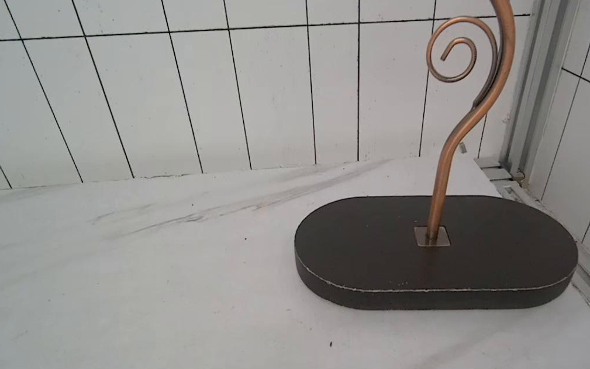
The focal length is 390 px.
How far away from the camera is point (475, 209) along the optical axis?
0.334 meters

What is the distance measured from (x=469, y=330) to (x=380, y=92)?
27.2cm

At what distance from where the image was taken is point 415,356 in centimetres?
23.0

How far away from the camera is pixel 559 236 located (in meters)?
0.289

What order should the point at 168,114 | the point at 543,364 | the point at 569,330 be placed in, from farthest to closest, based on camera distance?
the point at 168,114 → the point at 569,330 → the point at 543,364

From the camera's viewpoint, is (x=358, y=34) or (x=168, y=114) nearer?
(x=358, y=34)

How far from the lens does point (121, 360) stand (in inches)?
10.02

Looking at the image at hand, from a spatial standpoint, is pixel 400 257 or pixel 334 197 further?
pixel 334 197

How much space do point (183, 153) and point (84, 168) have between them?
10.9cm

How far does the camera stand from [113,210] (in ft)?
1.387

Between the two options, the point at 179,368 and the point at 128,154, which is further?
the point at 128,154

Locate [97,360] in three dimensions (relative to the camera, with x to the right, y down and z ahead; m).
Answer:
(-0.124, 0.106, 0.257)

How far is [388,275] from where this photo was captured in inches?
10.63

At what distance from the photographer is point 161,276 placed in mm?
325

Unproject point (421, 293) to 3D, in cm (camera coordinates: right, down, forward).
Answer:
(8.7, 7.0, 25.2)

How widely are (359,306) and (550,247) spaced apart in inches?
6.28

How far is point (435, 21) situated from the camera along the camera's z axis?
1.347 ft

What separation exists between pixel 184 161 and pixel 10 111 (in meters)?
0.169

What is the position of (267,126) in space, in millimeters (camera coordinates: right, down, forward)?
(-27, -57, 460)

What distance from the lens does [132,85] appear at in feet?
1.462

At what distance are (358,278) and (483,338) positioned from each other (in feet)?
0.305

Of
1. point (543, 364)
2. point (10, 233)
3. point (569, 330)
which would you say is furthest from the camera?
point (10, 233)

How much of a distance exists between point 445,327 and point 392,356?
0.150 ft
